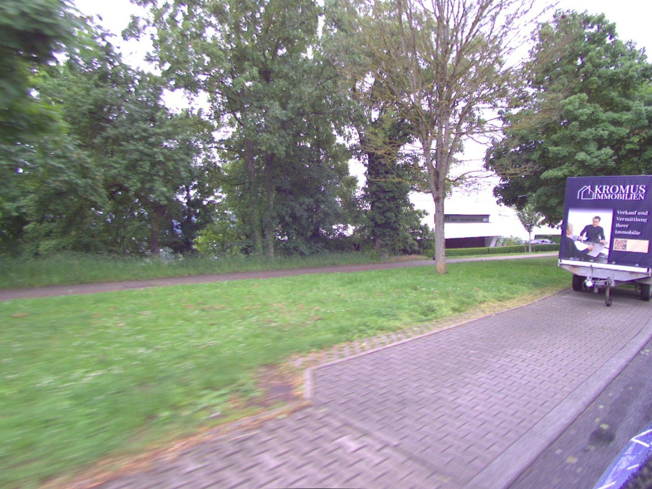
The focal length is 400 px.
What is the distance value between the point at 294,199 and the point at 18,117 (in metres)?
15.2

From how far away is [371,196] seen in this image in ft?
79.8

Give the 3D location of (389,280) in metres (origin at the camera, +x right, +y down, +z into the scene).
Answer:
(1.61, 0.89, 10.39)

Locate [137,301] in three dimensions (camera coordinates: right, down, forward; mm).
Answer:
(-3752, 1086, 7995)

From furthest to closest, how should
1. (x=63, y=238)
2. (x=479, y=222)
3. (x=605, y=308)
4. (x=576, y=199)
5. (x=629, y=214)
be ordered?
(x=479, y=222), (x=63, y=238), (x=576, y=199), (x=629, y=214), (x=605, y=308)

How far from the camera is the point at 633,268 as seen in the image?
9.21 meters

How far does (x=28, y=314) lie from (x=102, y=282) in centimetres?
642

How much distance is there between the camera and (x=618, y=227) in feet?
30.7

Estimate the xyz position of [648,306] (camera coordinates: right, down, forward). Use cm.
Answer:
(710, 131, 903)

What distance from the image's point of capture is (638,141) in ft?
52.0

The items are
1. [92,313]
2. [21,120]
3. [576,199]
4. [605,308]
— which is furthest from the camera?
[576,199]

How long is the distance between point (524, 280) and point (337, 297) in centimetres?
633

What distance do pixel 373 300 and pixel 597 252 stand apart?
232 inches

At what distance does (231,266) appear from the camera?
652 inches

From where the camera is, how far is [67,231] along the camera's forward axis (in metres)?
22.4

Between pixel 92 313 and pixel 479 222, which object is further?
pixel 479 222

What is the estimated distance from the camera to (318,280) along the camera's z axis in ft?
36.6

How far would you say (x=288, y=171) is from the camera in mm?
22031

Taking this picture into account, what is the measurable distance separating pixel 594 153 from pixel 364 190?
11.6 meters

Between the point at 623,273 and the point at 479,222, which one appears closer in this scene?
the point at 623,273

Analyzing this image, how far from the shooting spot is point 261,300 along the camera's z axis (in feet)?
25.7

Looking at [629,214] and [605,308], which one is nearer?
[605,308]

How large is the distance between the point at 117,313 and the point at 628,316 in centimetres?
939
